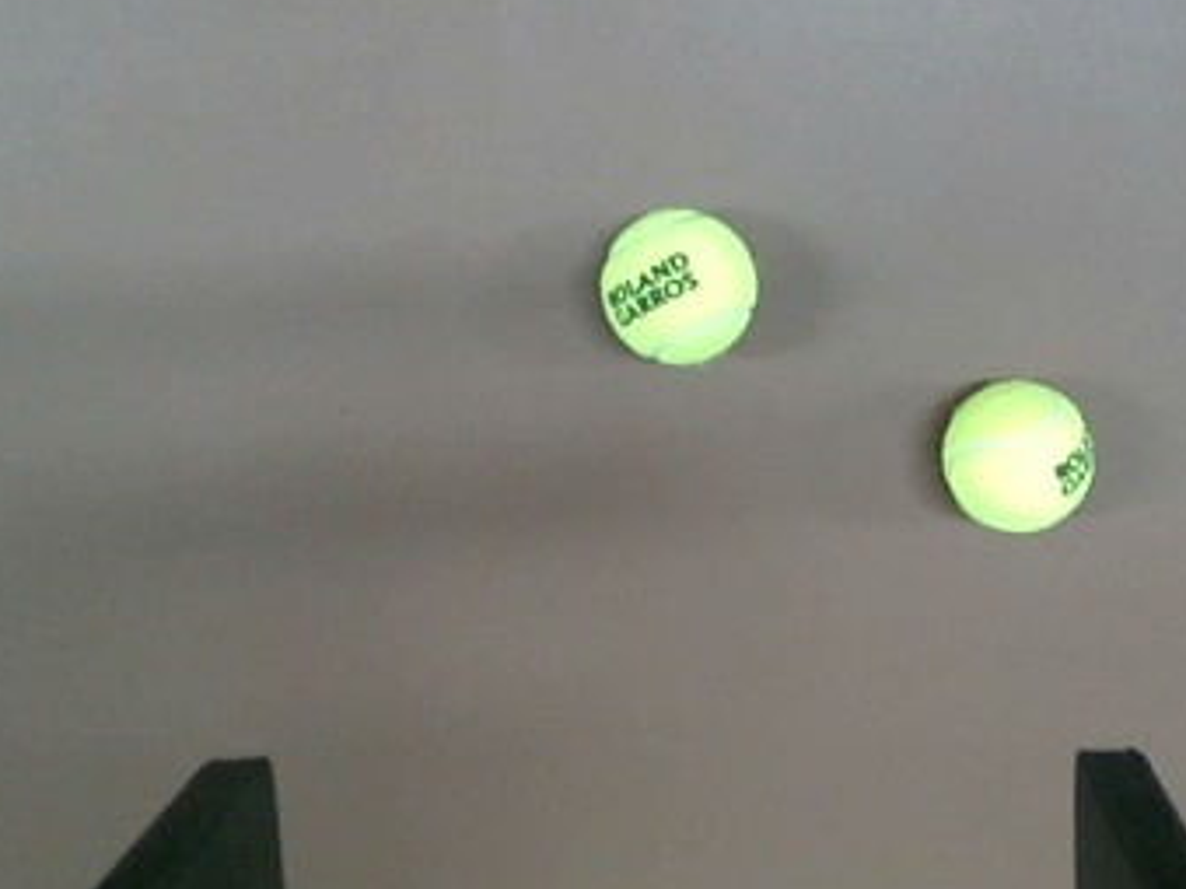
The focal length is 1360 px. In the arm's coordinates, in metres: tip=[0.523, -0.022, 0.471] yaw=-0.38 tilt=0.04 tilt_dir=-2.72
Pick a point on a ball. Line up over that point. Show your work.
Ball: pixel (676, 271)
Where the gripper would land: (766, 261)
Offset right in the picture ≈ -0.038 m
Offset up in the picture ≈ 0.003 m
Picture right, in the arm's axes = (cos(yaw), sin(yaw)) = (cos(-0.38), sin(-0.38)) = (0.929, -0.371)
Picture up, in the arm's axes = (-sin(yaw), cos(yaw)) = (0.371, 0.929)
Move = offset right × picture right + offset up × picture up = -0.038 × (0.929, -0.371) + 0.003 × (0.371, 0.929) = (-0.034, 0.017) m
New position = tip + move = (0.523, -0.022) + (-0.034, 0.017) = (0.489, -0.005) m
Distance to move = √((-0.034)² + 0.017²) = 0.038 m
Lined up before the move (within 0.02 m)? 0.038 ≥ 0.02, so no
